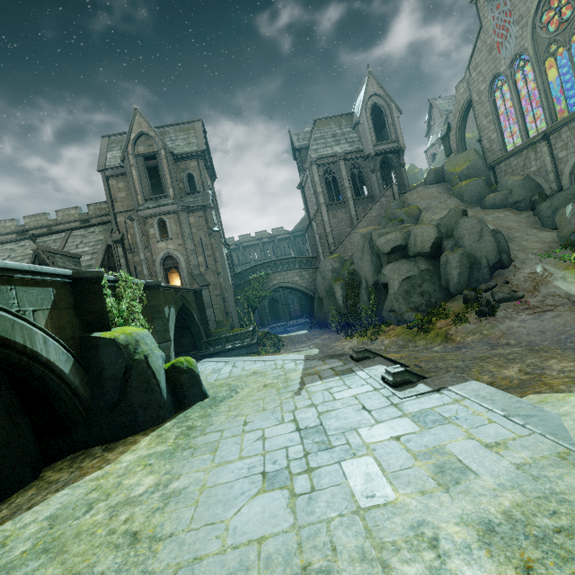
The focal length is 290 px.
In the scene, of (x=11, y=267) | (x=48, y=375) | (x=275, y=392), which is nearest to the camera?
(x=11, y=267)

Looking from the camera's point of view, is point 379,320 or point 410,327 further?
point 379,320

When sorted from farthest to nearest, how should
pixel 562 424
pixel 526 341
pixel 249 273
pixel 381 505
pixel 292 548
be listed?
1. pixel 249 273
2. pixel 526 341
3. pixel 562 424
4. pixel 381 505
5. pixel 292 548

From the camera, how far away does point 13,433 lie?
259 inches

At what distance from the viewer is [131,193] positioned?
25.3 metres

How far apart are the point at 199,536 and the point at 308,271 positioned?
26.8 metres

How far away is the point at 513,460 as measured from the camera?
4004 mm

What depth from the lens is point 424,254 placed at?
20109 millimetres

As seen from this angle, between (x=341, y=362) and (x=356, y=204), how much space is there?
27.1 metres

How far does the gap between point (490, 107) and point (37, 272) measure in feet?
117

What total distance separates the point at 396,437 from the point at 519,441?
5.89 feet

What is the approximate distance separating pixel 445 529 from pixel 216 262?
24505mm

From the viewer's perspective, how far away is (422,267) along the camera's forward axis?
1994cm

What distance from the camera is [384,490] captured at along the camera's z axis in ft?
13.1

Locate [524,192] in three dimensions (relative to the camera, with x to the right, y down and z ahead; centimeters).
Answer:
(1907, -763, 2316)

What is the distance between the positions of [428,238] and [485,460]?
707 inches

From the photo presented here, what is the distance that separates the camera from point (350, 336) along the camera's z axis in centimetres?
2047

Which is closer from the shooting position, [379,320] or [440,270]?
[440,270]

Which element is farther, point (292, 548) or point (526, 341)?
point (526, 341)

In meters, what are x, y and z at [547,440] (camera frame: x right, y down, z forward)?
(3.83, 2.26, 4.23)

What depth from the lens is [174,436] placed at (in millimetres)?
7188

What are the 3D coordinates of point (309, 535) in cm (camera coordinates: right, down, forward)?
(27, 304, 354)

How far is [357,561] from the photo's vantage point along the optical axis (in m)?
3.08
